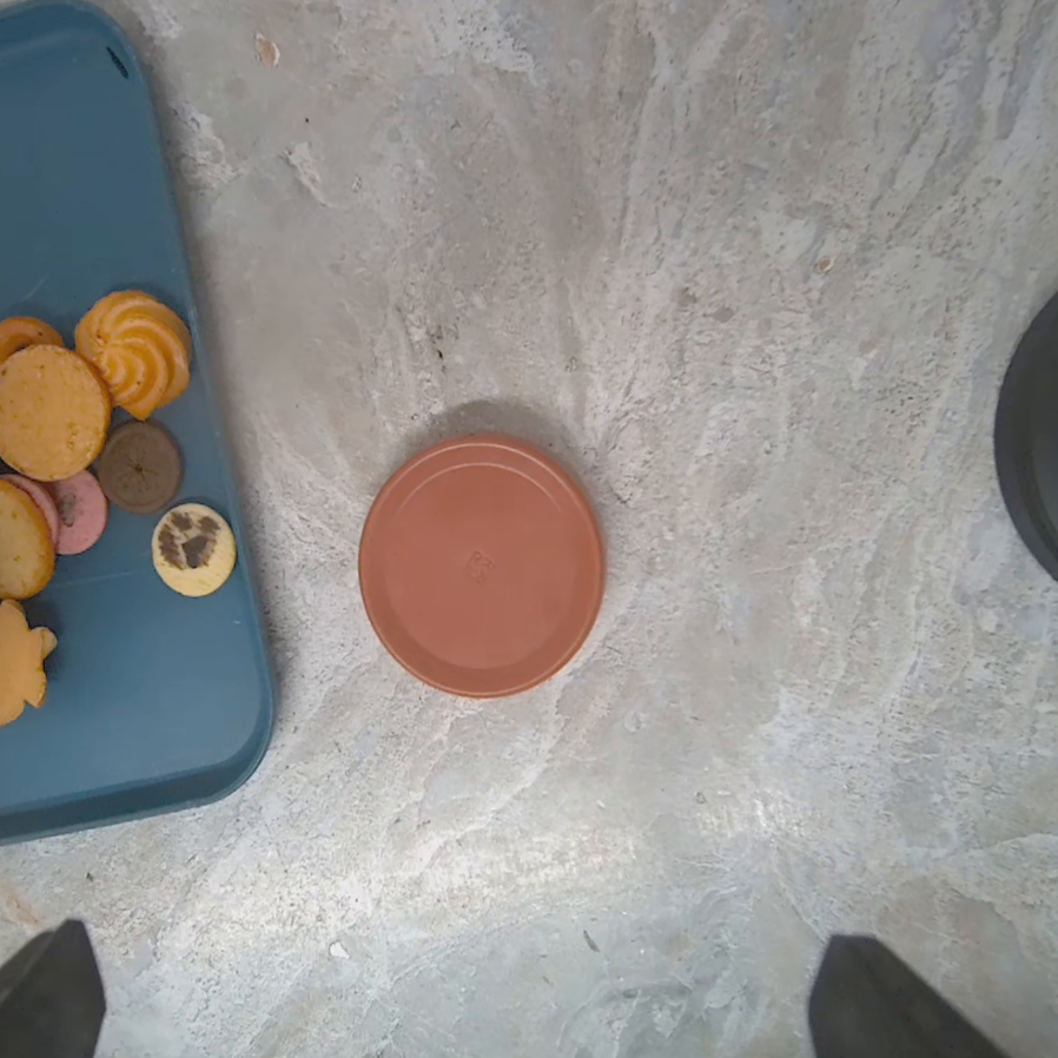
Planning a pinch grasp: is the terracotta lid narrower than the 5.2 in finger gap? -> Yep
